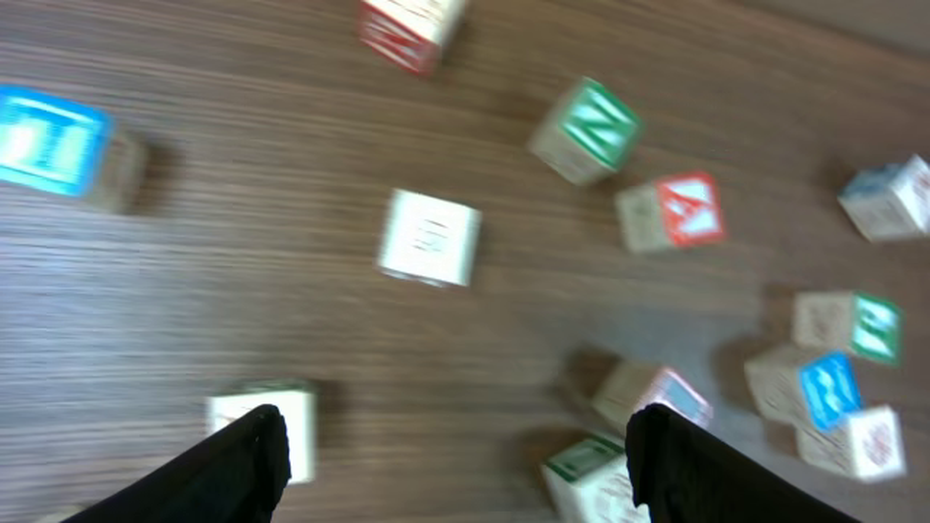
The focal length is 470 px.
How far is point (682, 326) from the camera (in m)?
0.24
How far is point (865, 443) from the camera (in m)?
0.22
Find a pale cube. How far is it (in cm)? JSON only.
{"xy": [301, 436], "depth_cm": 16.1}
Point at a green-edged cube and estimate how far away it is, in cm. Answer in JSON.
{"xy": [589, 472], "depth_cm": 18.9}
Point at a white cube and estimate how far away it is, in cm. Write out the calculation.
Position in the image: (430, 237)
Opposite edges: (420, 282), (438, 198)
Size in pixels = sqrt((438 - 420)^2 + (282 - 198)^2) = 86 px
Physical size: about 3.3 cm
Distance = focal length * physical size / size in pixels = 470 * 3.3 / 86 = 18.0 cm
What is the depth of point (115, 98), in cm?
18.3
